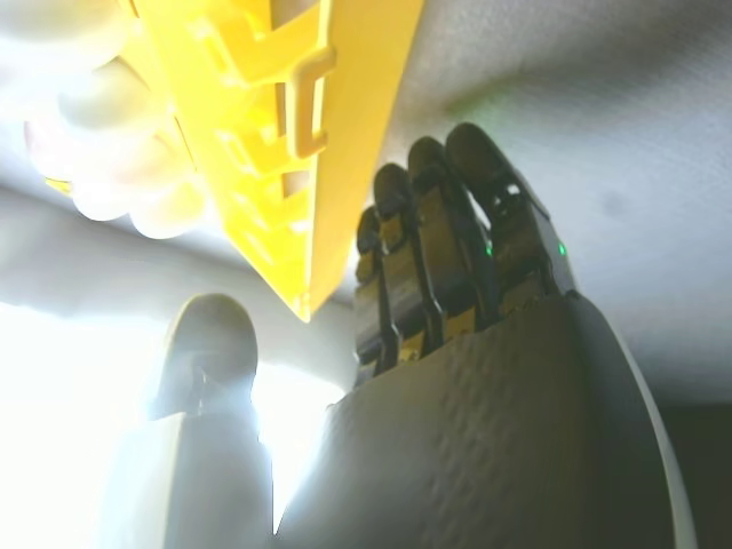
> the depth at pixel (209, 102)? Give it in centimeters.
Its depth is about 16.5 cm.
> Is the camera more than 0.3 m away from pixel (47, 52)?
No.
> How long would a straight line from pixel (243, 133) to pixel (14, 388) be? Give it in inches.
About 17.1 in.
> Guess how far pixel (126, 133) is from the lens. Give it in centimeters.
Looks like 16.4 cm.
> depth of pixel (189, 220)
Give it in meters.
Roughly 0.245 m.
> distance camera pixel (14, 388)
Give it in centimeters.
About 37.4 cm.
